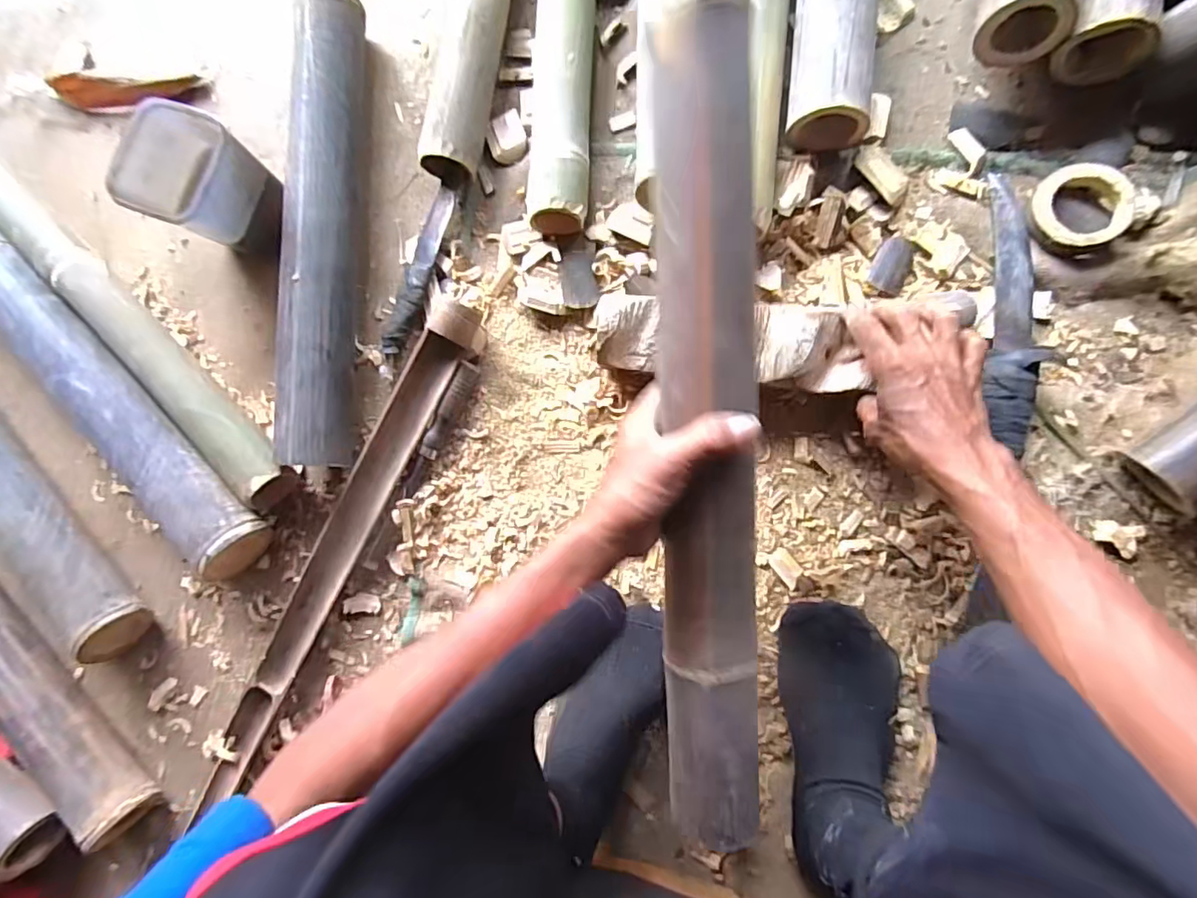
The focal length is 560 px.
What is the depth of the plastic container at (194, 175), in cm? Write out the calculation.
Endpoints: (114, 151), (281, 214)
Actual span ≈ 18.8 cm
Span in pixels = sqrt((281 - 114)^2 + (214 - 151)^2) = 178 px
Depth = focal length * actual span / span in pixels = 560 * 18.8 / 178 = 59.1 cm
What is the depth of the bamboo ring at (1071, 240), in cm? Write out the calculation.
Endpoints: (1029, 208), (1134, 208)
Actual span ≈ 9.6 cm
Span in pixels = 1134 - 1029 = 105 px
Depth = focal length * actual span / span in pixels = 560 * 9.6 / 105 = 51.2 cm
